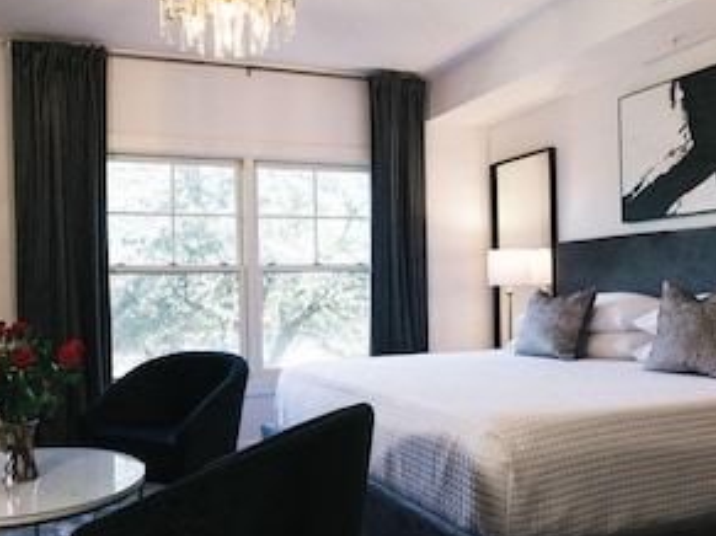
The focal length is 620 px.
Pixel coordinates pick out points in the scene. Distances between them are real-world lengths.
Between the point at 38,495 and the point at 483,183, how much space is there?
4.03 metres

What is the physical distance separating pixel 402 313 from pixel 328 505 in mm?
3142

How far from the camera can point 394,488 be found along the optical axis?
227 centimetres

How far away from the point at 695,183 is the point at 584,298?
0.84 metres

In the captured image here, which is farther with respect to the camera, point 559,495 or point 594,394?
point 594,394

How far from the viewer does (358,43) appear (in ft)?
13.4

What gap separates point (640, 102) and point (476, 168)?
1326mm

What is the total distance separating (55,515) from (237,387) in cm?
125

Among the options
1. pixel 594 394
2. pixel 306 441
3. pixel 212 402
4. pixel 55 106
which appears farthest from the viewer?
pixel 55 106

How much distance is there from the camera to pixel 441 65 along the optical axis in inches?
182

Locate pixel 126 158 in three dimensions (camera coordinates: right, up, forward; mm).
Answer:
(-1549, 720, 3924)

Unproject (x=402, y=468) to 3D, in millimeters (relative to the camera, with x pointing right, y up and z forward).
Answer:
(139, -722, 2237)

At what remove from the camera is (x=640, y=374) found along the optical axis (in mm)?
2903

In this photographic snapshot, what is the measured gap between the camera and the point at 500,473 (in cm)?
184

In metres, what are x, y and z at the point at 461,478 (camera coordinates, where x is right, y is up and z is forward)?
(0.30, -0.65, 1.95)

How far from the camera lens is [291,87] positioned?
441cm

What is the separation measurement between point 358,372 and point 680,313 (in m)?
1.46

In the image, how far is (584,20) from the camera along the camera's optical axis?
3557 millimetres

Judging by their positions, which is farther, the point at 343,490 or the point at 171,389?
the point at 171,389

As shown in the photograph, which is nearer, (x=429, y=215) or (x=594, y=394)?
(x=594, y=394)

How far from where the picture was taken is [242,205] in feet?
14.0

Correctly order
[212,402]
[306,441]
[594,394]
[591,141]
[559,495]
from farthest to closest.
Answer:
[591,141], [212,402], [594,394], [559,495], [306,441]

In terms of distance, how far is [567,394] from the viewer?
2388 mm
